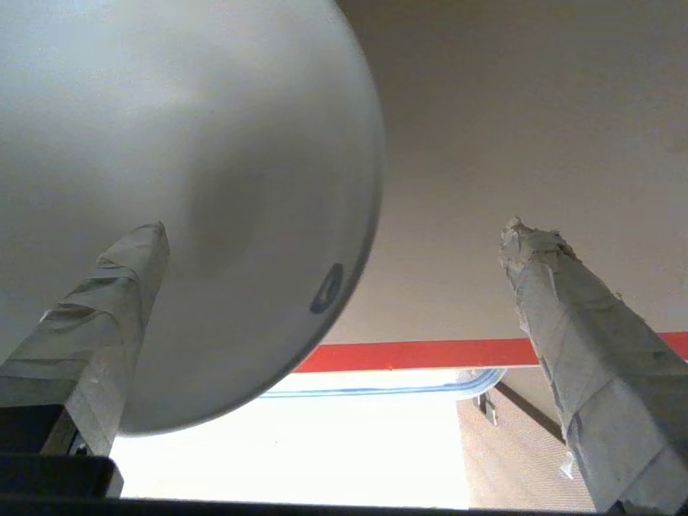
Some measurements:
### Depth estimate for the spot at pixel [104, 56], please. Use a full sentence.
The camera sees the spot at pixel [104, 56] at a depth of 12.6 centimeters.

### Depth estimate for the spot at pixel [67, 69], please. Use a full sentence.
The camera sees the spot at pixel [67, 69] at a depth of 12.3 centimeters.

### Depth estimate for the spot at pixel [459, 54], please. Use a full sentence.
The camera sees the spot at pixel [459, 54] at a depth of 16.1 centimeters.

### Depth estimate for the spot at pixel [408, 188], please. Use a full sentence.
The camera sees the spot at pixel [408, 188] at a depth of 16.1 centimeters.

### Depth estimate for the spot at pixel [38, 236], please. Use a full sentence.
The camera sees the spot at pixel [38, 236] at a depth of 12.2 centimeters.

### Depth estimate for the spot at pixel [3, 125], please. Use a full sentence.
The camera sees the spot at pixel [3, 125] at a depth of 11.6 centimeters.

